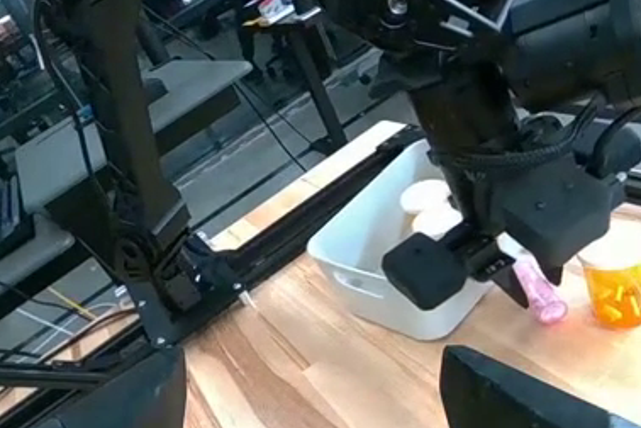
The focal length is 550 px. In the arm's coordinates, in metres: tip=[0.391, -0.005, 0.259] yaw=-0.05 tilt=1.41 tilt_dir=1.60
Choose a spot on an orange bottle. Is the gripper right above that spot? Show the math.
Orange bottle: at (616, 291)
Going straight down, the gripper lands: below the image
Offset right in the image ≈ 0.142 m
Offset up in the image ≈ 0.229 m
Image right, in the arm's axes = (cos(yaw), sin(yaw)) = (cos(-0.05), sin(-0.05)) = (0.999, -0.050)
Image up, in the arm's axes = (-sin(yaw), cos(yaw)) = (0.050, 0.999)
Move = offset right × image right + offset up × image up = 0.142 × (0.999, -0.050) + 0.229 × (0.050, 0.999) = (0.153, 0.222) m
Goal = tip + move = (0.391, -0.005) + (0.153, 0.222) = (0.544, 0.217) m
Length of the move = √(0.153² + 0.222²) = 0.270 m
Lined up (within 0.02 m)? 0.270 ≥ 0.02, so no
